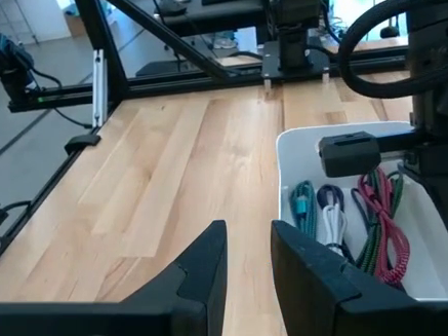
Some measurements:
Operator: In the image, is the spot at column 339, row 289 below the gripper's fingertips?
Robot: Yes
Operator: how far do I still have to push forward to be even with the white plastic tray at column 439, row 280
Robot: Around 12.0cm
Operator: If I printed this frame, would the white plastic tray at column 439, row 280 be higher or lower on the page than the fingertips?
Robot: Lower
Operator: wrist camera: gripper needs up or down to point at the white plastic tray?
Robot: Down
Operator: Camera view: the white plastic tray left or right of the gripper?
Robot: Right
